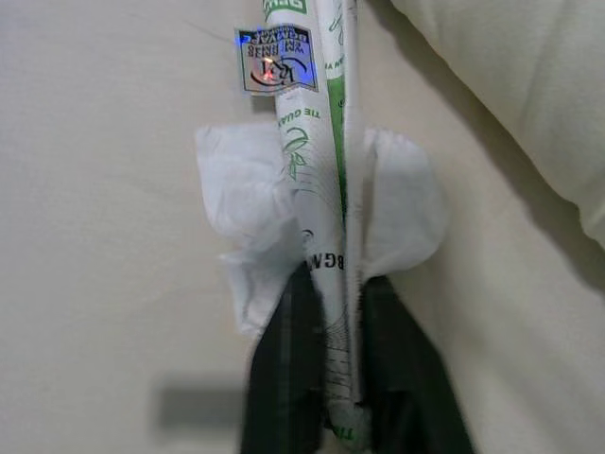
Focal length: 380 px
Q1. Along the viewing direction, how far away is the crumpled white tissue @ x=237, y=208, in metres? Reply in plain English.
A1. The range from the camera to the crumpled white tissue @ x=237, y=208 is 0.104 metres.

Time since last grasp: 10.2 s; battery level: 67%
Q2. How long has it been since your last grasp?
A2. 10.2 s

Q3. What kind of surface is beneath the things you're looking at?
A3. A plain, pale cream surface

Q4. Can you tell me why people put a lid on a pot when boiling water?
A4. A lid keeps the heat in, so the water boils faster.

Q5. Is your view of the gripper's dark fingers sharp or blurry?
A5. Blurry

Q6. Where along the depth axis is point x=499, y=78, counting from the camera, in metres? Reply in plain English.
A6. The distance between the camera and point x=499, y=78 comes out to 0.093 metres.

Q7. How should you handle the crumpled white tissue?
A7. Gently, so it doesn't tear

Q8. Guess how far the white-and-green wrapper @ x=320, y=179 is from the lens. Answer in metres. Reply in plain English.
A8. The image puts the white-and-green wrapper @ x=320, y=179 at a depth of 0.095 metres.

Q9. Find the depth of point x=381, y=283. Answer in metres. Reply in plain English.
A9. The range from the camera to point x=381, y=283 is 0.090 metres.

